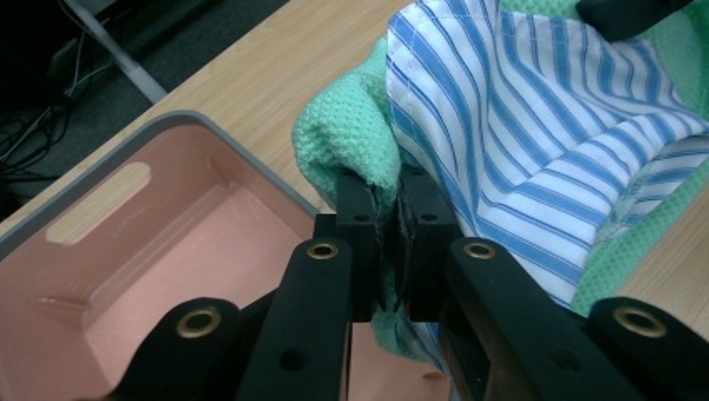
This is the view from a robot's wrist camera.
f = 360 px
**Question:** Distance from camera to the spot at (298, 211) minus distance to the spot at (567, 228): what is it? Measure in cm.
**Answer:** The front-to-back separation from the spot at (567, 228) back to the spot at (298, 211) is 13.6 cm.

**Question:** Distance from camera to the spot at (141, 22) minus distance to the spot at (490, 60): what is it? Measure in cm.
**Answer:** The front-to-back separation from the spot at (490, 60) back to the spot at (141, 22) is 157.5 cm.

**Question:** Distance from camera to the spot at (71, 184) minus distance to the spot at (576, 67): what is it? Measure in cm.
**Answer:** The front-to-back separation from the spot at (576, 67) back to the spot at (71, 184) is 14.1 cm.

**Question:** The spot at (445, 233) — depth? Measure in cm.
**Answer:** The image puts the spot at (445, 233) at a depth of 7.7 cm.

